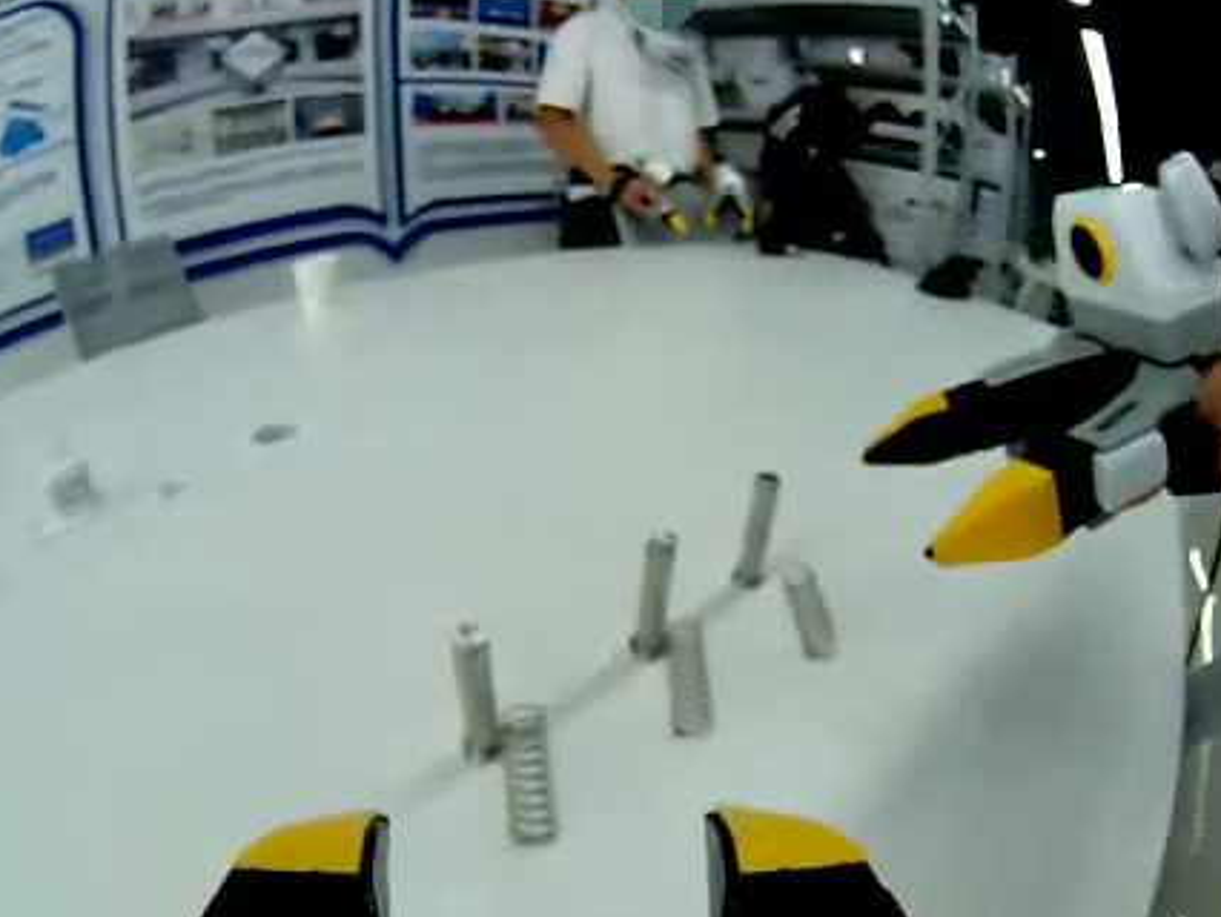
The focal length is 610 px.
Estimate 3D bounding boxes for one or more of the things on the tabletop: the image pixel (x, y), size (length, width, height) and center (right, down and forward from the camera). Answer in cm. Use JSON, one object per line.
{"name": "metal peg", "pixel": [471, 654], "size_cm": [1.3, 0.9, 5.7], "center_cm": [-4.3, 8.0, 18.6]}

